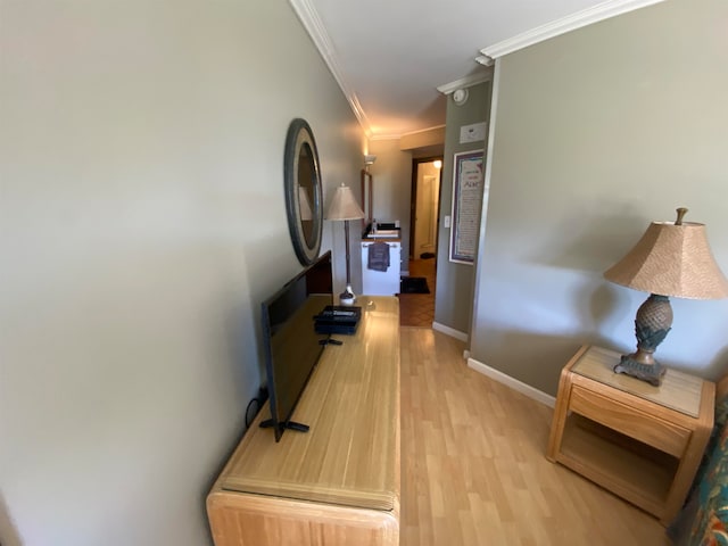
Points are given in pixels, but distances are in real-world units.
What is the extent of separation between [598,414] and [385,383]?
109 centimetres

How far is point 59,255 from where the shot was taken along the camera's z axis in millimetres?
483

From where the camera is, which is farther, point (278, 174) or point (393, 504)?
point (278, 174)

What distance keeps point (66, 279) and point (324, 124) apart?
73.8 inches

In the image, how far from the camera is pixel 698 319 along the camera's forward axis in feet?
4.84

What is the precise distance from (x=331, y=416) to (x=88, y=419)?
692 mm

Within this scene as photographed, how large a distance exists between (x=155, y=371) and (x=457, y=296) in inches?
109

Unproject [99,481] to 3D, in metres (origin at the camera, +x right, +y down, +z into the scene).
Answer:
(-0.50, 0.40, 0.56)

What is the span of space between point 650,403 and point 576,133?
4.79 feet

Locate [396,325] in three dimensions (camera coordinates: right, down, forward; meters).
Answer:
(0.19, 0.31, 1.75)

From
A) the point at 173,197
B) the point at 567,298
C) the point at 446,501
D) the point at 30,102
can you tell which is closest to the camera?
the point at 30,102

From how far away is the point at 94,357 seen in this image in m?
0.54

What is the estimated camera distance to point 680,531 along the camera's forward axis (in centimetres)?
127

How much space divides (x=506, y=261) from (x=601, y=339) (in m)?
0.73

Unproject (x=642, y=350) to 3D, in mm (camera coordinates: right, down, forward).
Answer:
(1352, 379, 1439)

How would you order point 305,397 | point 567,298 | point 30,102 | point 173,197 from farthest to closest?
point 567,298, point 305,397, point 173,197, point 30,102

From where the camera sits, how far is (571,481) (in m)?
1.54

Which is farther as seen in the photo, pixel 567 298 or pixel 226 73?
pixel 567 298

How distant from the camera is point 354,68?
7.38ft

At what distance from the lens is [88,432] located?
0.54 m

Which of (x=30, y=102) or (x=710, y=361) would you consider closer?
(x=30, y=102)

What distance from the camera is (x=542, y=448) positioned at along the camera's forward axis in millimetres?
1737

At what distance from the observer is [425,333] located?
10.5ft
